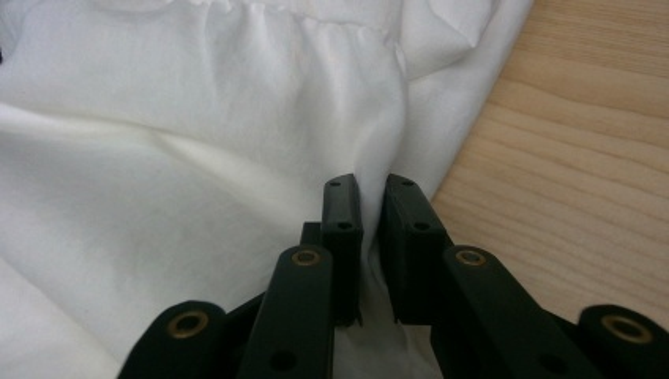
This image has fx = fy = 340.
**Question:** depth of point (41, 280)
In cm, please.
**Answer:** about 11.3 centimetres

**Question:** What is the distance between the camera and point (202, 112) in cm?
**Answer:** about 13.2 centimetres

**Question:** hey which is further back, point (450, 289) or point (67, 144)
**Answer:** point (67, 144)

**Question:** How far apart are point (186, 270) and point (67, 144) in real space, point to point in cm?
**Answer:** about 9.5 centimetres

